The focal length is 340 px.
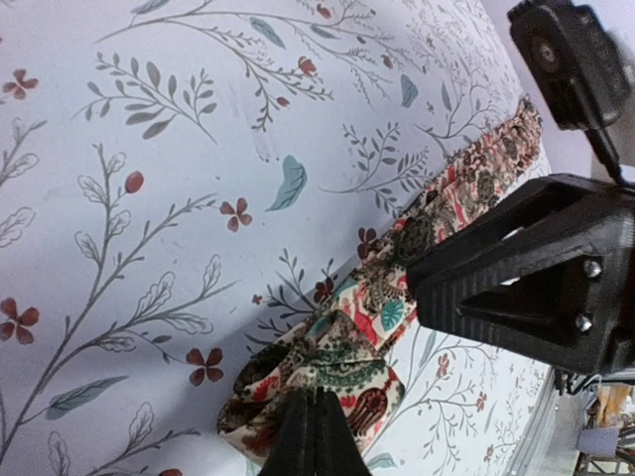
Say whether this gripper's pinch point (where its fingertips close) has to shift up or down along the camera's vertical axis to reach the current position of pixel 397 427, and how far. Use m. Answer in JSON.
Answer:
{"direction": "down", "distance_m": 0.050}

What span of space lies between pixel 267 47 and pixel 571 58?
0.13 meters

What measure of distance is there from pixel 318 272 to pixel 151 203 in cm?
7.1

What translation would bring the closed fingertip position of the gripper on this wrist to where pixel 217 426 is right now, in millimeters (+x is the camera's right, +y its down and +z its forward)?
(-33, 13, 4)

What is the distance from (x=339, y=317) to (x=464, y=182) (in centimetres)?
16.1

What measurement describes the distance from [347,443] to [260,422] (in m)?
0.04

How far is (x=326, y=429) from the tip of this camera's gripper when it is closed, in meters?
0.02

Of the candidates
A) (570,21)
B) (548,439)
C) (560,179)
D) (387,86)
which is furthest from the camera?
(548,439)

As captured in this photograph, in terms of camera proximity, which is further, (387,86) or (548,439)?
(548,439)

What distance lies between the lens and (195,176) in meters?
0.11

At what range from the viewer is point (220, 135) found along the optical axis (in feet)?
0.40

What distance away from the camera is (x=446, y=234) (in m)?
0.19

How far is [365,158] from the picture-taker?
17.0cm

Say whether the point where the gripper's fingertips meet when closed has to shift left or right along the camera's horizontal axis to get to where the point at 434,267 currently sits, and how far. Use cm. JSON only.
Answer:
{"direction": "right", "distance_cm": 4.9}

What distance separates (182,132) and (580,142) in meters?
0.68

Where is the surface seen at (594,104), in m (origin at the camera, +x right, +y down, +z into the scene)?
(0.099, -0.045, 0.085)

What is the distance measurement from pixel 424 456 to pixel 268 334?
0.13 metres

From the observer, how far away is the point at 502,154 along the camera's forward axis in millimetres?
282

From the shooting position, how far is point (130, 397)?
8.5 centimetres

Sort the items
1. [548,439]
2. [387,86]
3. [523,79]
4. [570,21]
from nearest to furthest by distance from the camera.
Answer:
[570,21] < [387,86] < [548,439] < [523,79]

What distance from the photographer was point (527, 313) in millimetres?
111

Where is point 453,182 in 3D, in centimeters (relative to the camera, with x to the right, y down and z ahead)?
(9.4, -3.4, 21.4)

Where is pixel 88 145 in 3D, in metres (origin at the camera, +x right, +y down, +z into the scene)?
(-0.072, -0.028, 0.090)

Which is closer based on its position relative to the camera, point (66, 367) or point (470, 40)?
point (66, 367)

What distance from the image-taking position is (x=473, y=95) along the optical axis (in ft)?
0.98

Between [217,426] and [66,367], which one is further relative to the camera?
[217,426]

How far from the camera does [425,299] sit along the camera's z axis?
0.362 feet
